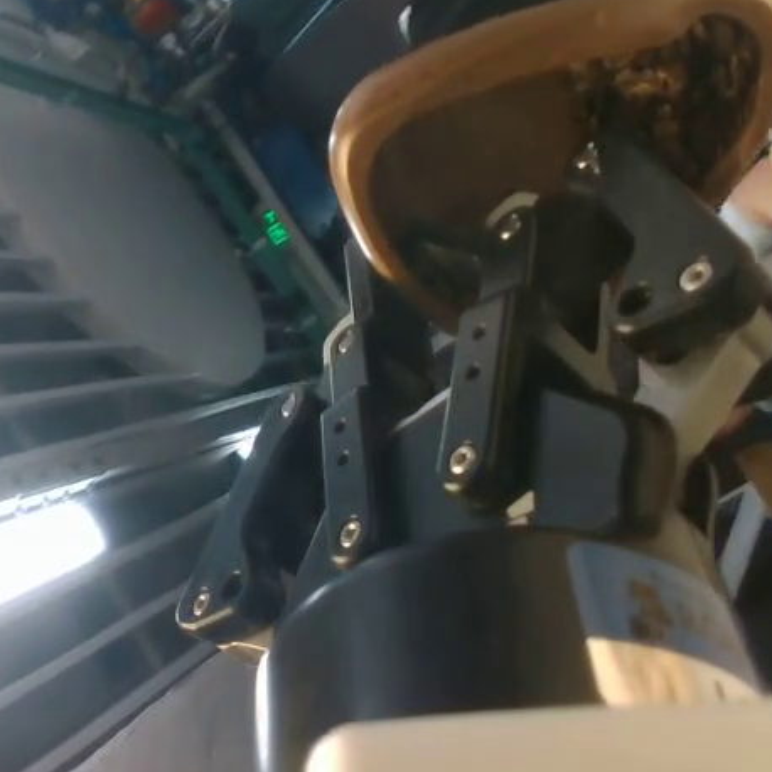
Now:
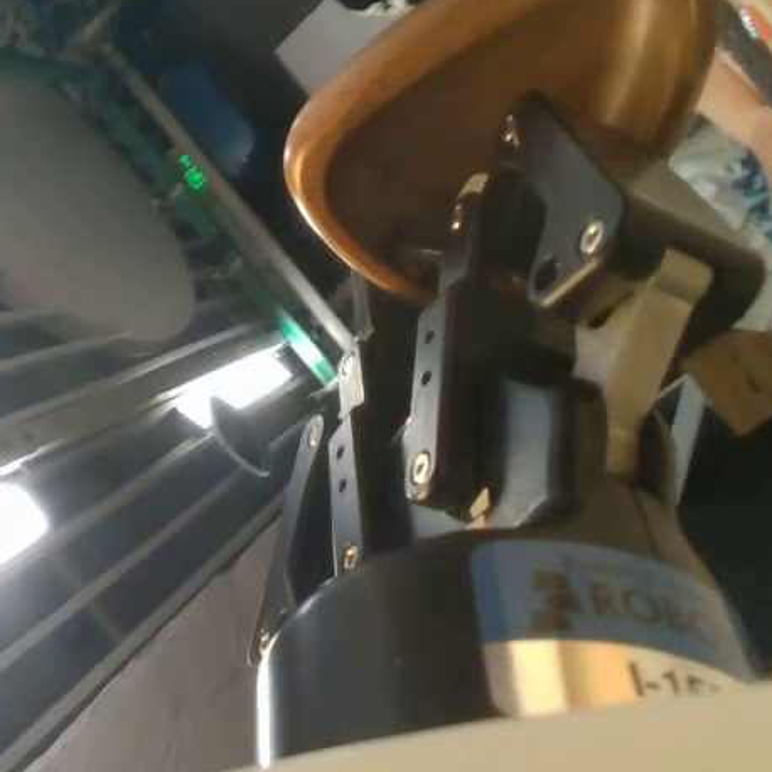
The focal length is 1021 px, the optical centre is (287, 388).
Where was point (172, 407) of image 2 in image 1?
[234, 450]
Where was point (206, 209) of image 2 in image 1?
[285, 265]
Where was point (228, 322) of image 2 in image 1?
[295, 376]
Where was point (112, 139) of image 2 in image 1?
[202, 189]
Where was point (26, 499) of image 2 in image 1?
[88, 519]
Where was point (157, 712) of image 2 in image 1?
[190, 743]
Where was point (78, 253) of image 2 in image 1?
[160, 293]
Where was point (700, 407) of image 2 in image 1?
[760, 517]
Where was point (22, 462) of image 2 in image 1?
[89, 483]
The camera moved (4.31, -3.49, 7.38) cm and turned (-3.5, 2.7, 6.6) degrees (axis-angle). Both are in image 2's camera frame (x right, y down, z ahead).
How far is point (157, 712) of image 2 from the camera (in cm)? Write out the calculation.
Same point in image 1: (190, 743)
Lens distortion: small
Corrected for the turn = (190, 743) rotated by (3.5, -2.7, -6.6) degrees = (181, 687)
Disparity in y = 687 − 712 = -25 px
Pixels from centre = 687 − 388 = 299 px
Depth = (focal length × move down − pixels from centre × move ahead) / disparity = (1021 × (-3.49) − 299 × 7.38) / (-25) = (-3563.29 − 2206.62) / (-25) = -5769.91 / (-25) = 230.8 cm
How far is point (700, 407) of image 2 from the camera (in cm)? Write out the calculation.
Same point in image 1: (760, 517)
Lens distortion: small
Corrected for the turn = (760, 517) rotated by (3.5, -2.7, -6.6) degrees = (709, 401)
Disparity in x = 709 − 700 = 9 px, too small to triangulate
Depth ≈ 311.7 cm
